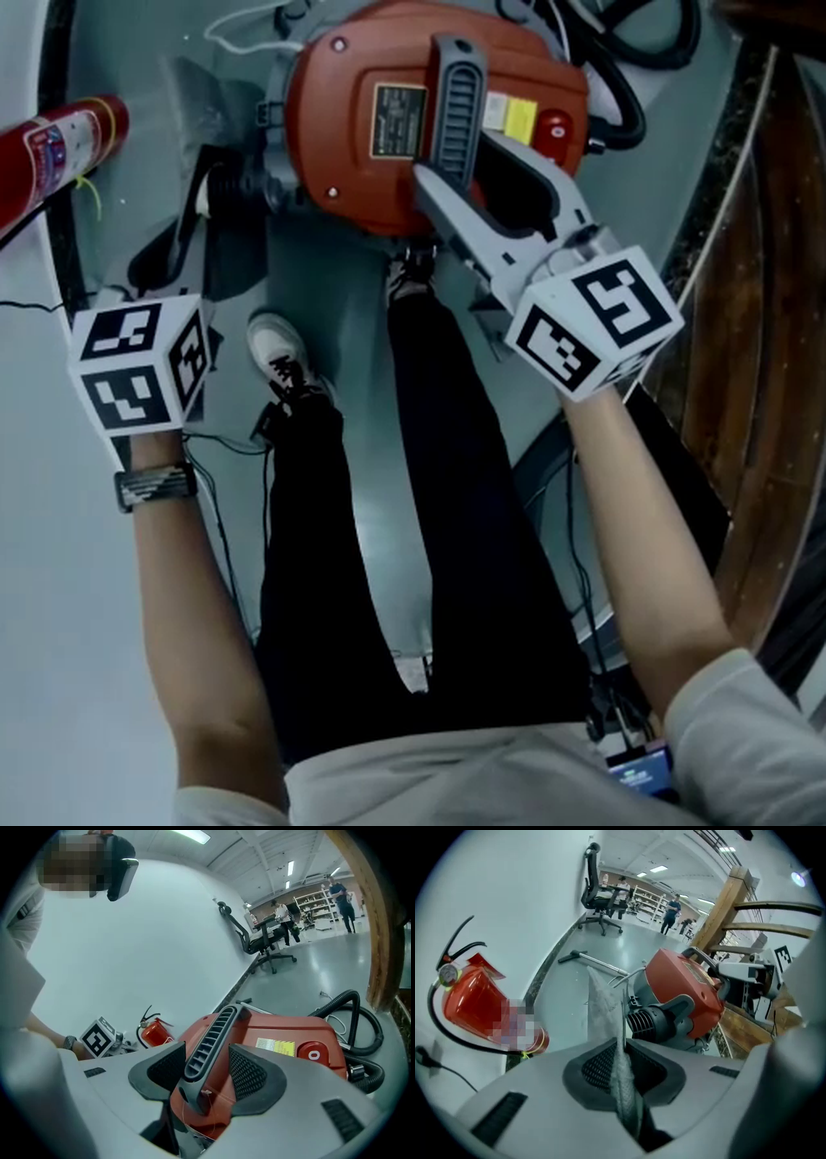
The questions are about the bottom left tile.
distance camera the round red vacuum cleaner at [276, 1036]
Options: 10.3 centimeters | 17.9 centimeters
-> 10.3 centimeters
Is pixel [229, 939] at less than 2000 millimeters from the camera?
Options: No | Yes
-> Yes
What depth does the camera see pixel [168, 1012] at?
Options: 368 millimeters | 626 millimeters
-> 626 millimeters
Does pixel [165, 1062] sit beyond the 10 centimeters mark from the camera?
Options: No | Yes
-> No
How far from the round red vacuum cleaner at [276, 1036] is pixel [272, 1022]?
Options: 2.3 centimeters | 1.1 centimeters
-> 2.3 centimeters
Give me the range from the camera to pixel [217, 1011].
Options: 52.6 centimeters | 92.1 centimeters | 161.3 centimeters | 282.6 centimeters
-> 92.1 centimeters
